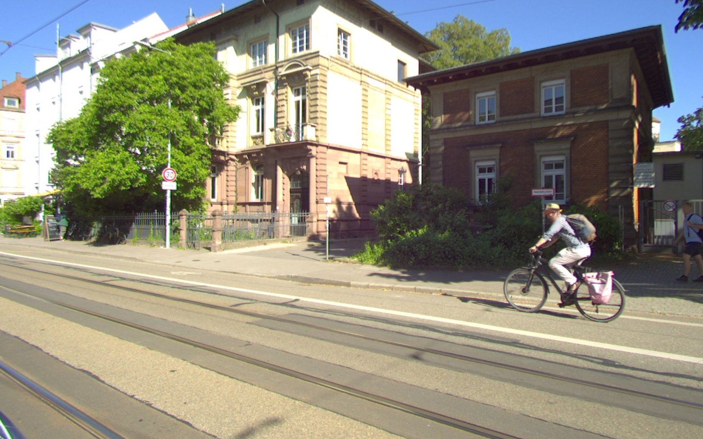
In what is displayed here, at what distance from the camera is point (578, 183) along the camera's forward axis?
52.5 feet

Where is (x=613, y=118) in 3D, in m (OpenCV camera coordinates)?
(9.06, -3.42, 15.28)

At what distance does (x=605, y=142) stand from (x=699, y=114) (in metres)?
57.1

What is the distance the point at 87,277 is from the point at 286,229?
505 inches

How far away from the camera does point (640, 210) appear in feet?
49.3

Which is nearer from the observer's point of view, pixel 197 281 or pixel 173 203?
pixel 197 281

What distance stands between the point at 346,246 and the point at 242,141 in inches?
370

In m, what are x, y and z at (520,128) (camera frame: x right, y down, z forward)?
(6.55, -3.41, 17.13)

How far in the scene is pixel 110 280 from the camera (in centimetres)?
1138

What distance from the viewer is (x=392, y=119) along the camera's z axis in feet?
92.8

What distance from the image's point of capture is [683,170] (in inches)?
1037

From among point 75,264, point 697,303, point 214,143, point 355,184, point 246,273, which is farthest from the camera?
point 214,143

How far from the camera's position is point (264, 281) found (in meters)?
12.5

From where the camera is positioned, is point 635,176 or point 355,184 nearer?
point 635,176

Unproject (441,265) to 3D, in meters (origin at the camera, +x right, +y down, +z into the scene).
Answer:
(2.48, 1.23, 12.33)

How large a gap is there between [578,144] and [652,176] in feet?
8.31

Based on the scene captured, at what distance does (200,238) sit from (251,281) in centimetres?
898

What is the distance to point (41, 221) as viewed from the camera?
29.6 meters

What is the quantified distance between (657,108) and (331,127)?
16934 millimetres

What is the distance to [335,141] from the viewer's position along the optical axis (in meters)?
23.7

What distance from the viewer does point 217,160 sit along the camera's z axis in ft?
85.9

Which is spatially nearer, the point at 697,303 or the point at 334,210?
the point at 697,303

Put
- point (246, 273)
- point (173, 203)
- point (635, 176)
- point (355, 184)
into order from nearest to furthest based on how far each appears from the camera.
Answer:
point (246, 273), point (635, 176), point (173, 203), point (355, 184)
